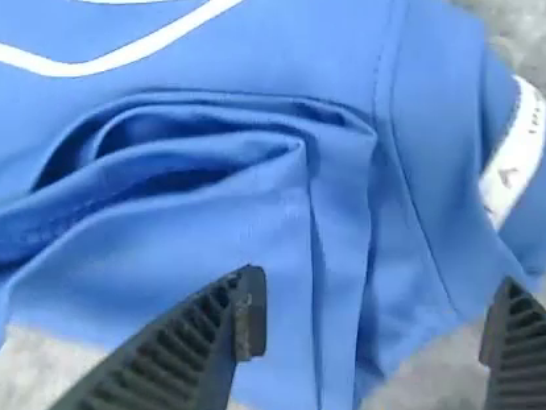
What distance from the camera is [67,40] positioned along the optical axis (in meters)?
0.156

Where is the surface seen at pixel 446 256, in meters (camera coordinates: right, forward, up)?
(0.051, 0.175, -0.015)

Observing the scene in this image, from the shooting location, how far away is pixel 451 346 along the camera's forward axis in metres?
0.195

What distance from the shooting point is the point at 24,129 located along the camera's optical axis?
0.165 meters

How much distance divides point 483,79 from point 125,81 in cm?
9.5

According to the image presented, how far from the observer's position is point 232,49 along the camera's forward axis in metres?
0.157

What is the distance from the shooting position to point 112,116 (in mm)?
156

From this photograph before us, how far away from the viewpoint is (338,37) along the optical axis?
15.6 cm

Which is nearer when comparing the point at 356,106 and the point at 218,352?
the point at 218,352

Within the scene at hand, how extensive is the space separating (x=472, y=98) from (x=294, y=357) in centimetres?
9.0

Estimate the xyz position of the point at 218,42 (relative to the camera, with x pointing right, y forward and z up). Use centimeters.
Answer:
(-1.4, 15.6, 4.3)

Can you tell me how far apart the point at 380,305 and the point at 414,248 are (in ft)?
0.072

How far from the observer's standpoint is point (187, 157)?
157 mm

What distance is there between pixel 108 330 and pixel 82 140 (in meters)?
0.057

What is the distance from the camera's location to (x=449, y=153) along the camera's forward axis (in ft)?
0.539

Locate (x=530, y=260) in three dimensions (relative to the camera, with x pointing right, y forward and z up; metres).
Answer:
(0.076, 0.175, -0.016)

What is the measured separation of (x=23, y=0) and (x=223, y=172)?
0.067 metres

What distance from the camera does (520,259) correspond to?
0.574ft

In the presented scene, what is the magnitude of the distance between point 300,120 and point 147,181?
0.044 m

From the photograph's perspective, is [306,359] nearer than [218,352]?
No

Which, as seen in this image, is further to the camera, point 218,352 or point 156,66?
point 156,66
